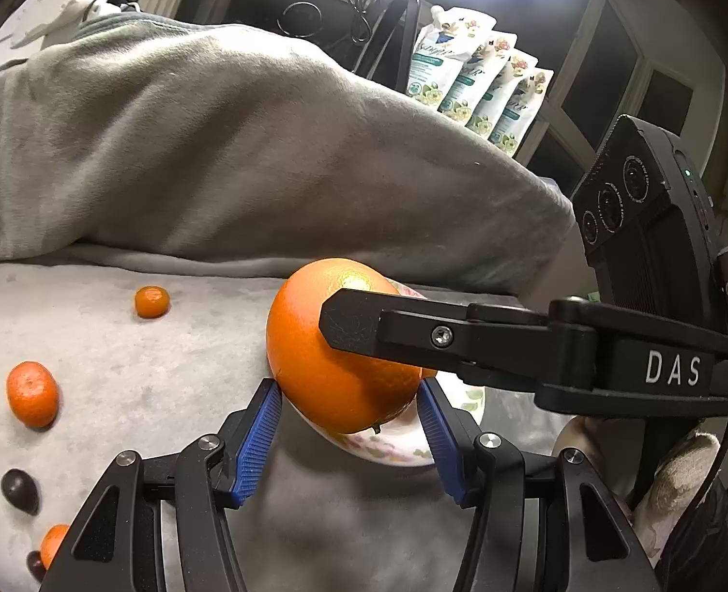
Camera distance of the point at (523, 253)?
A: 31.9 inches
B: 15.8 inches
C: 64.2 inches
B
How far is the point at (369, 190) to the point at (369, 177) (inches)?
0.5 inches
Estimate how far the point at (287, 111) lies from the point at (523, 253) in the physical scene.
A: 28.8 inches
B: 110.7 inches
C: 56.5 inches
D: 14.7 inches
D
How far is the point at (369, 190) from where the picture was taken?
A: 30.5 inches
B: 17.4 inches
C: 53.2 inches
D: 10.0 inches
D
